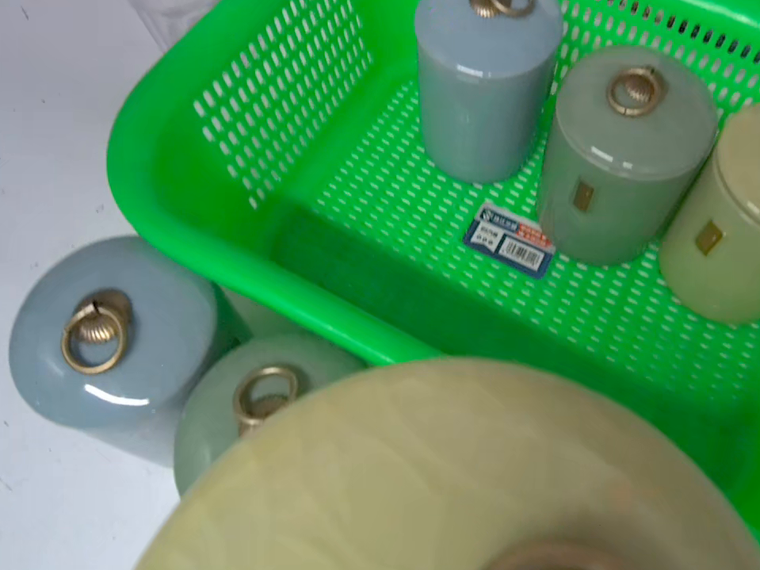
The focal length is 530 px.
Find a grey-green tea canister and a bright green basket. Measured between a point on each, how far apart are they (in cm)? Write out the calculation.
Grey-green tea canister: at (635, 110), depth: about 25.1 cm
Bright green basket: at (276, 180), depth: about 32.1 cm
Gap in the image plane: about 19.3 cm
Depth gap = 32.1 - 25.1 = 7.0 cm
Total distance = sqrt(gap in the image plane^2 + depth gap^2) = sqrt(19.3^2 + 7.0^2) = 20.5 cm
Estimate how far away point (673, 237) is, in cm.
30.1
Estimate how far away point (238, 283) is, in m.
0.211
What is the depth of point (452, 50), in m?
0.279
